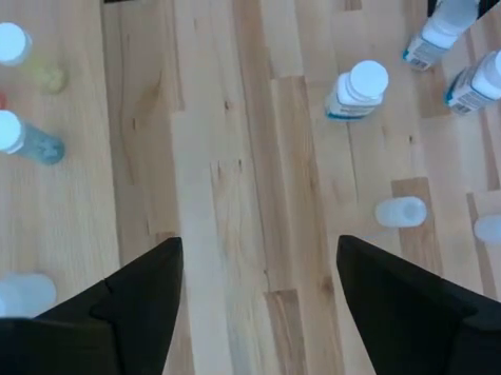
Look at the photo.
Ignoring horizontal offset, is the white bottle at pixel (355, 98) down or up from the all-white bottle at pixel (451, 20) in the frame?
down

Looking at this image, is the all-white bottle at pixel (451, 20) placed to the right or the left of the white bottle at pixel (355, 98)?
right

